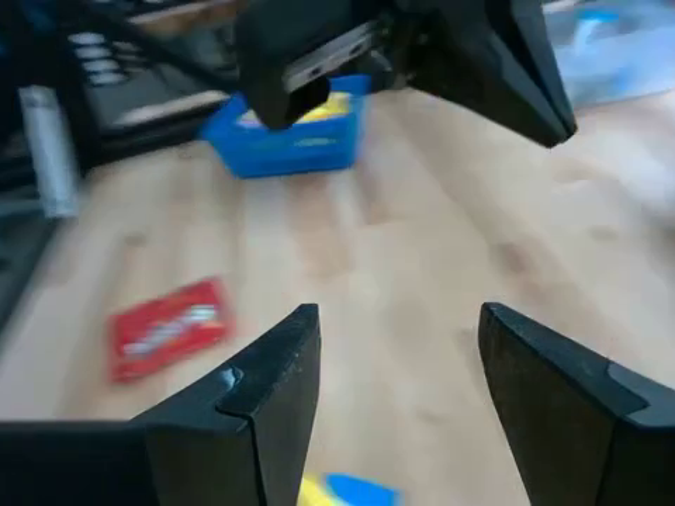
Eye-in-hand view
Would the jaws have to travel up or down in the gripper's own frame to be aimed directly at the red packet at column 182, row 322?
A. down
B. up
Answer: A. down
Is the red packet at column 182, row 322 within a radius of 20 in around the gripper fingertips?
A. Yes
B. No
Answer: A. Yes
